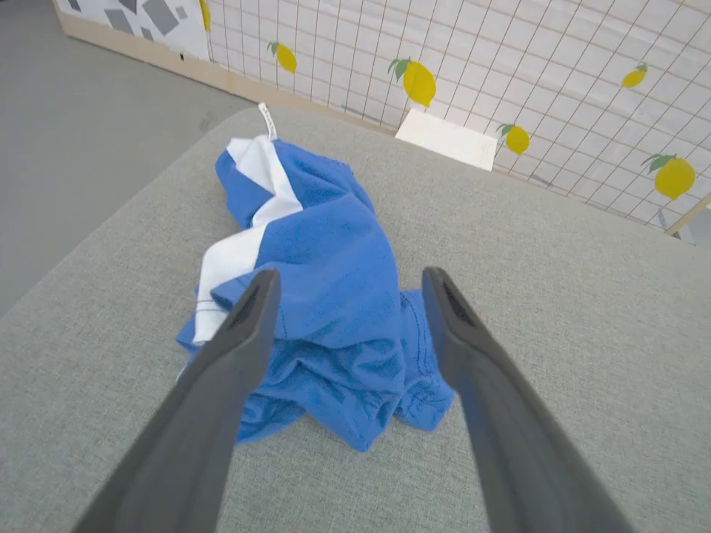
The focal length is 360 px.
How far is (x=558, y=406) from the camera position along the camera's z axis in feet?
0.789

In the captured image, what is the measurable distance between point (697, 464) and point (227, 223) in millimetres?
369

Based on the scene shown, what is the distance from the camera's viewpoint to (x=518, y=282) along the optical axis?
0.298m

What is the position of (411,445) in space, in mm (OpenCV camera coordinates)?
(32, 103, 213)

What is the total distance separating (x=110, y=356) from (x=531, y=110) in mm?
862

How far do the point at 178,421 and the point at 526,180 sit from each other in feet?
3.205

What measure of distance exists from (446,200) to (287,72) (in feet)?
2.437

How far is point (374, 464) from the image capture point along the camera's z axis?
205 millimetres

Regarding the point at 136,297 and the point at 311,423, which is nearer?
the point at 311,423

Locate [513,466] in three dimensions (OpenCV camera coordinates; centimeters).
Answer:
(2.6, 3.3, 6.2)

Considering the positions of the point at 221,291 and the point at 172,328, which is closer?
the point at 221,291

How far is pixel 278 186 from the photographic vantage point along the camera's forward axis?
0.774ft

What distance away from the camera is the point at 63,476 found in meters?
0.181

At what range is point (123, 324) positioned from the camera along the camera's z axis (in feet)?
0.760

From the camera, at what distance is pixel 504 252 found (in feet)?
1.042

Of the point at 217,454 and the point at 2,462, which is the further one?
the point at 2,462

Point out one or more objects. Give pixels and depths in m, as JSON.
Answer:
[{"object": "lemon-printed grid panel", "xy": [533, 66], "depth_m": 0.712}]

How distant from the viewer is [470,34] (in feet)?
2.310
